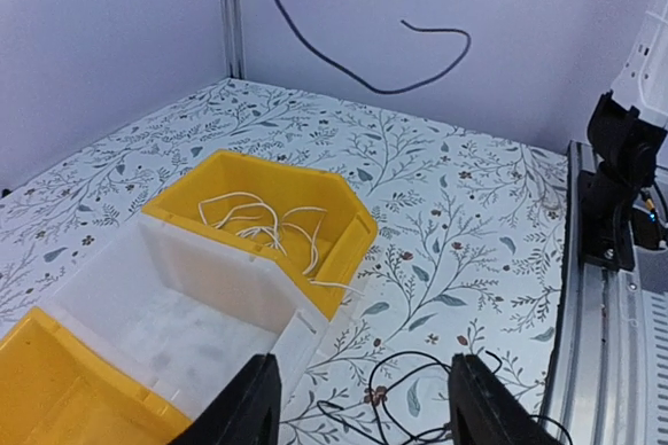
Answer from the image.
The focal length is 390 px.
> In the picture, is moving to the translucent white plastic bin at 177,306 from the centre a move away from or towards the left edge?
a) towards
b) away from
a) towards
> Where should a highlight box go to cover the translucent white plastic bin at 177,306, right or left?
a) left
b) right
a) left
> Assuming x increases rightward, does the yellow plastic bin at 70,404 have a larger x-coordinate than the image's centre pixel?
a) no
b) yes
a) no
